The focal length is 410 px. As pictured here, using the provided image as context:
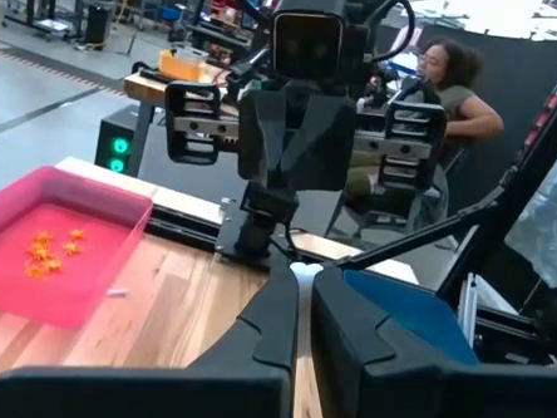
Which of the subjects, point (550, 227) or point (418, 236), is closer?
point (418, 236)

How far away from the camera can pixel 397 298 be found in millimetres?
679

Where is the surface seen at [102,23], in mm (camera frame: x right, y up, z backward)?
(-2262, 2380, -5157)

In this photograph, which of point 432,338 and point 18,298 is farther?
point 432,338

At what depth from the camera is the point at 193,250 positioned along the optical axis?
68.0cm

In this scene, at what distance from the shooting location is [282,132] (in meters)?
0.24

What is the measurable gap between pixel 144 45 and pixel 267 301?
19.772ft

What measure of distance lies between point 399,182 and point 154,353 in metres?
0.35

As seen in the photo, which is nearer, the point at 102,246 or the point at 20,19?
the point at 102,246

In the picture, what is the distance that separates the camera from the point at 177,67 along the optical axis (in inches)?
73.46

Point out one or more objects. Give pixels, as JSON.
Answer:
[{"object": "person", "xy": [452, 96]}]

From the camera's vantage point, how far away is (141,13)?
5.30m

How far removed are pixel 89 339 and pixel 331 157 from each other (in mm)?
367

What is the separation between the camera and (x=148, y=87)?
1579 millimetres

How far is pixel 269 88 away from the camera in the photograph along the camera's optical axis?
28.1cm

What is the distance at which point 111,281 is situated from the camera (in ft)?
1.72

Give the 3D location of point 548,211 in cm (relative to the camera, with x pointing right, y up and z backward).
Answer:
(163.2, -1.6, -248.6)

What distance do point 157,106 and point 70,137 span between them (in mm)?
1653
